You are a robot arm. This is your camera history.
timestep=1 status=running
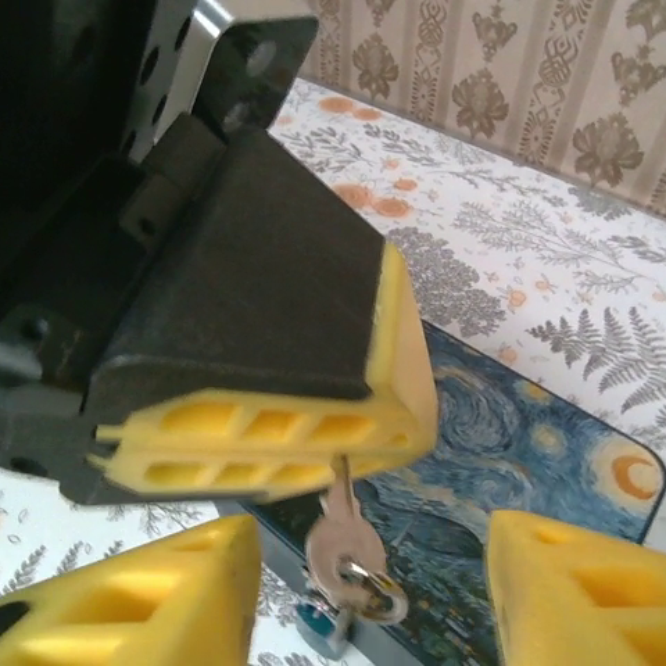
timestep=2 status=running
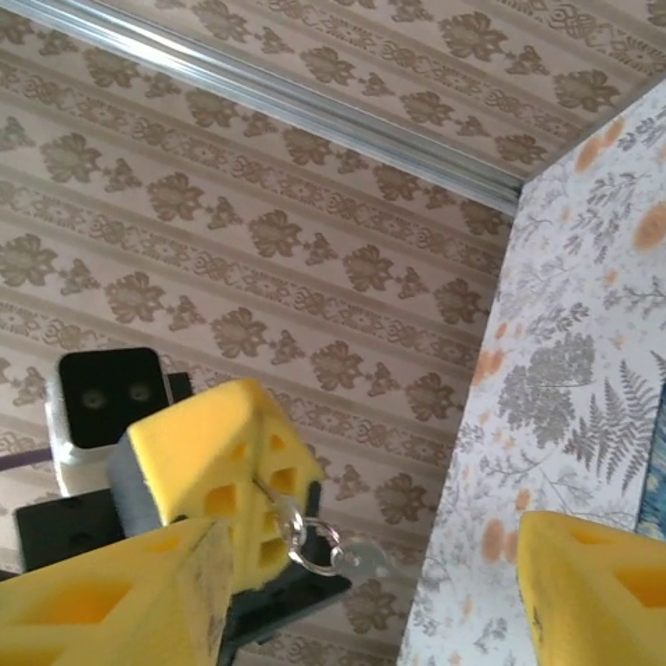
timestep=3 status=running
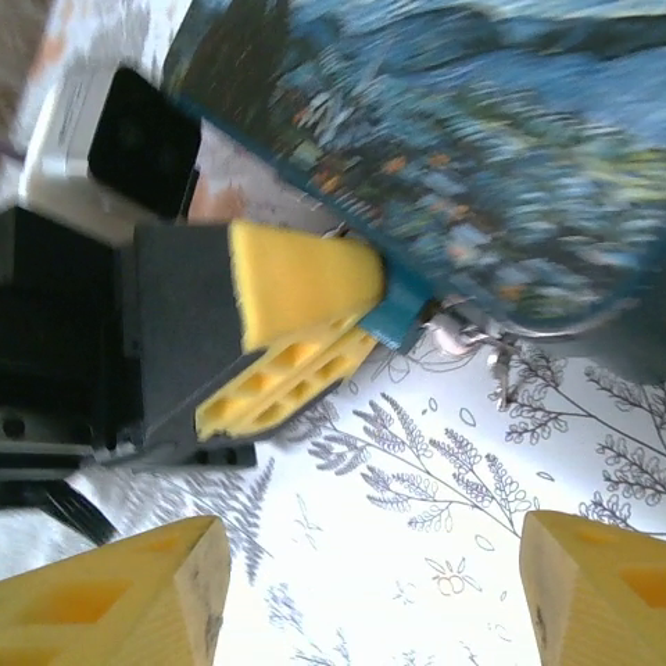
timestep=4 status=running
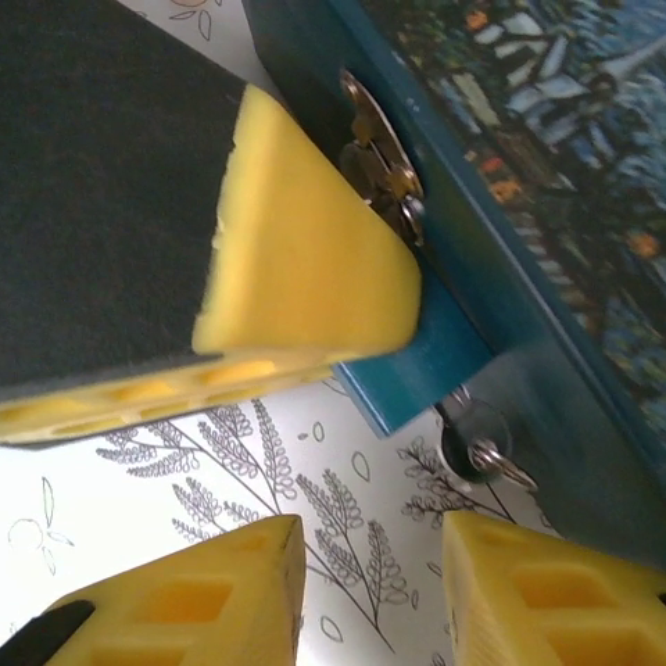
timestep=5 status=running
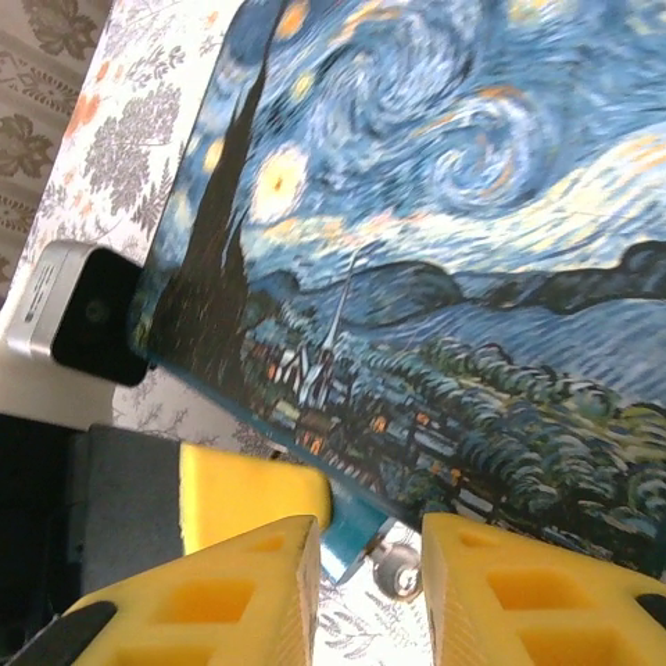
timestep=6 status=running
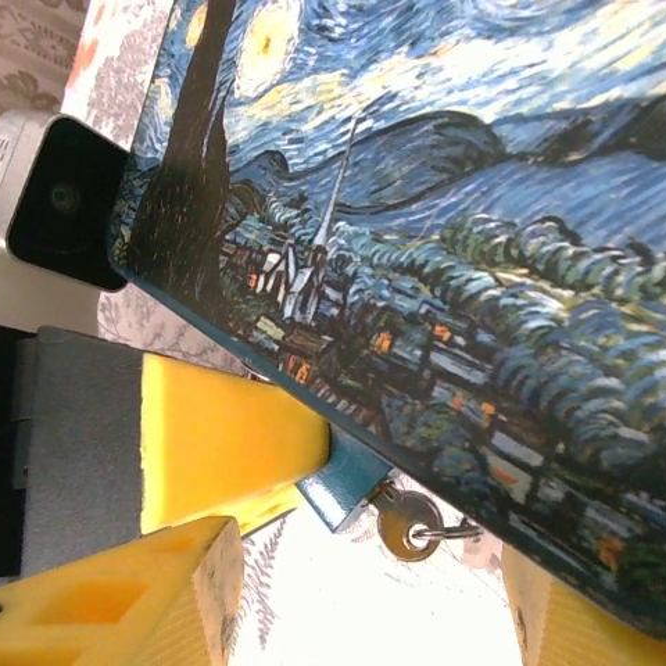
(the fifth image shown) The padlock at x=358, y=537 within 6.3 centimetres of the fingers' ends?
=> Yes.
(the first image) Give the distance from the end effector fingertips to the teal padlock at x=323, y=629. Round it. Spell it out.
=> Sixteen centimetres.
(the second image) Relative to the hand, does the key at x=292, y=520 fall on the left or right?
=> Left.
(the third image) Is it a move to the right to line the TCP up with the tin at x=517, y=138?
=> Yes.
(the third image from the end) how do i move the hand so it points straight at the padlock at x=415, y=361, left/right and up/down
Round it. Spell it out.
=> Right: one centimetre, then up: three centimetres.
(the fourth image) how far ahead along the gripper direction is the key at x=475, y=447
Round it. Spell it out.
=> Three centimetres.
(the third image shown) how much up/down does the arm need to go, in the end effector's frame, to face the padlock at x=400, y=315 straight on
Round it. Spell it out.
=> Up: two centimetres.
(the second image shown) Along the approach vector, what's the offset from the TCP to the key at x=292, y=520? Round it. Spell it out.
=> Six centimetres.
